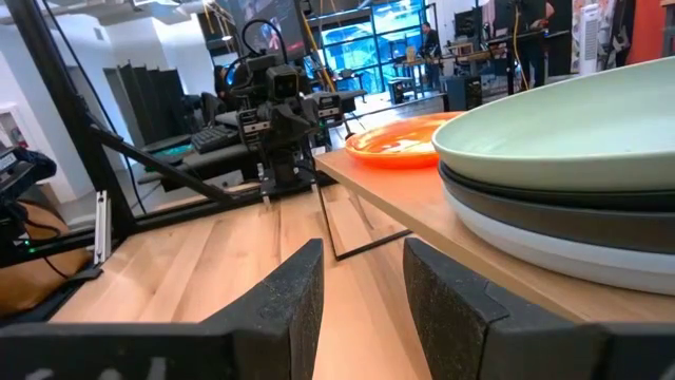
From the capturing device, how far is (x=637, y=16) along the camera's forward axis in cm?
430.1

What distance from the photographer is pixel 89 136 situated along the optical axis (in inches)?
26.21

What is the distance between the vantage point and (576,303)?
120 mm

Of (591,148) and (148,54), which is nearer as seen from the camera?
(591,148)

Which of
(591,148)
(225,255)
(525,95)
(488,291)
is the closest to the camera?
(488,291)

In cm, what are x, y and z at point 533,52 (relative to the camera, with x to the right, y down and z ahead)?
(244.6, -172.1, 420.1)

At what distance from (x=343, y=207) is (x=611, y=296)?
1.737 ft

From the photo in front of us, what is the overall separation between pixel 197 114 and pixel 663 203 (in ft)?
18.456

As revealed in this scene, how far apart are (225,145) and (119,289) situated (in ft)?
2.244

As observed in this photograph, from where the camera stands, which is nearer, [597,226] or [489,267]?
[597,226]

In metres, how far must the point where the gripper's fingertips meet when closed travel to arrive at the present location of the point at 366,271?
0.336

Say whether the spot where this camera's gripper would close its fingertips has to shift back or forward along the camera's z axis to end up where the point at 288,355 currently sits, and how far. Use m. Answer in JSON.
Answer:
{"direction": "back", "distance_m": 0.051}

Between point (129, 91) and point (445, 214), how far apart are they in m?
5.418

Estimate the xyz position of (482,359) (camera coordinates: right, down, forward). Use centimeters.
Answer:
(2.7, 3.1, 6.2)

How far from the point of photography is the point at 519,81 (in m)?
4.527

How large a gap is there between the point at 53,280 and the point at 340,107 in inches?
47.31

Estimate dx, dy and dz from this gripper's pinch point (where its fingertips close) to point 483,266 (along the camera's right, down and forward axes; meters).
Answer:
(0.057, 0.016, 0.047)

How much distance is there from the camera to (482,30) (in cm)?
464.2

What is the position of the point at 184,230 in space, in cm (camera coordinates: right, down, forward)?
(-30.8, 7.9, 69.6)

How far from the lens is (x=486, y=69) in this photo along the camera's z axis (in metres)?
4.797

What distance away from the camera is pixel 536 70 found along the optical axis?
13.914 feet

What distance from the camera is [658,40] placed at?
4188 mm

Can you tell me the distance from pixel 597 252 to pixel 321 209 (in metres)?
0.552

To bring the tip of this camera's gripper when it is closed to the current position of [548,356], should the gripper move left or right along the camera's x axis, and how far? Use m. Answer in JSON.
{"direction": "right", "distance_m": 0.018}

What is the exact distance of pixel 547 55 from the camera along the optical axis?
4257 millimetres

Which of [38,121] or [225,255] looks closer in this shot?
[225,255]

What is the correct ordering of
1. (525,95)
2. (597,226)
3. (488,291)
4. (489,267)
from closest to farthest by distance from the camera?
(488,291)
(597,226)
(489,267)
(525,95)
